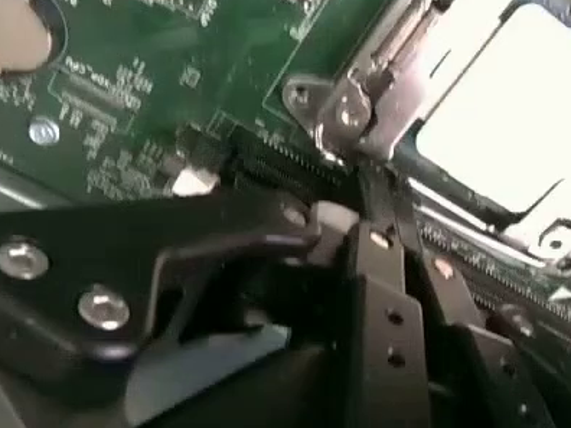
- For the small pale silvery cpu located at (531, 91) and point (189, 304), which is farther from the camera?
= small pale silvery cpu located at (531, 91)
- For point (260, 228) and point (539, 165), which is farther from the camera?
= point (539, 165)
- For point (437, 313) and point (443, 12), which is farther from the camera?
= point (443, 12)
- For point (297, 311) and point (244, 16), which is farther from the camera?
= point (244, 16)
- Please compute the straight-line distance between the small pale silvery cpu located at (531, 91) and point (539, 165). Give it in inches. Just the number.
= 0.8
